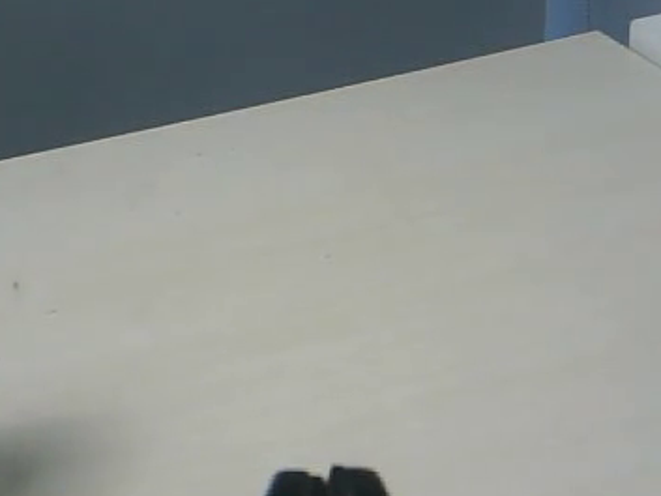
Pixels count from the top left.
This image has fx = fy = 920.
The estimated depth of the spot at pixel (x=461, y=36) from the camera is 95 cm.
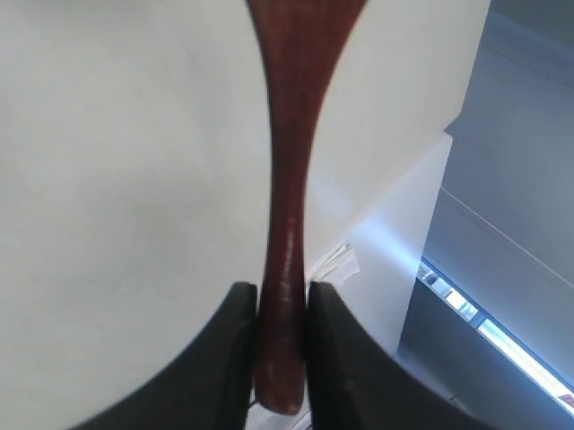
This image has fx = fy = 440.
The estimated depth of the spot at pixel (x=94, y=129) from the camera is 22 cm.
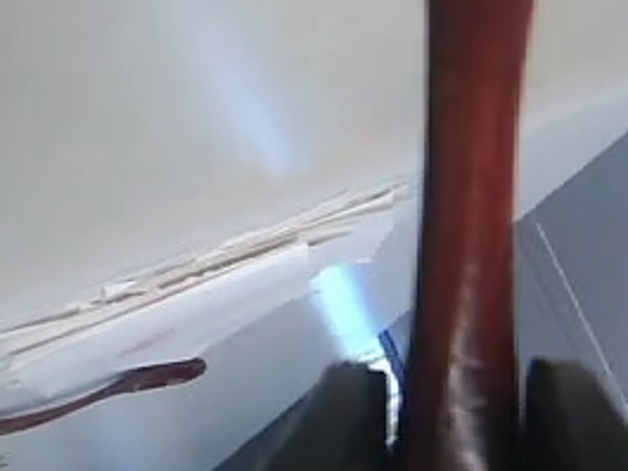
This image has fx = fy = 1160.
The estimated depth of the spot at pixel (x=377, y=207) from the camera is 60 cm.
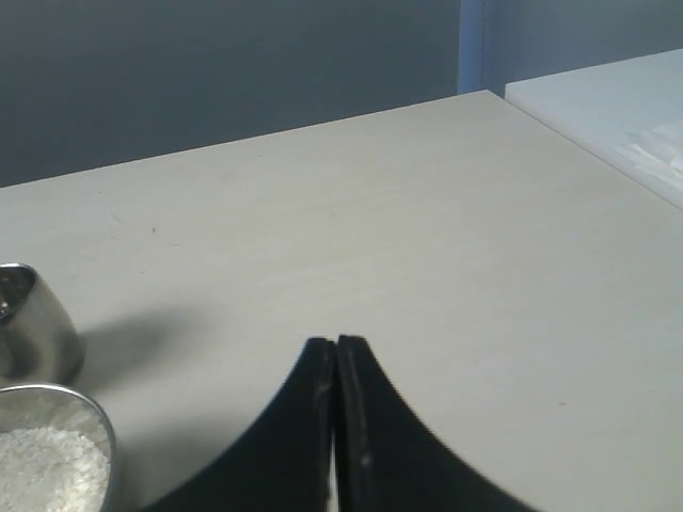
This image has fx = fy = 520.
The estimated depth of the spot at pixel (x=632, y=309) from the camera is 35 cm.
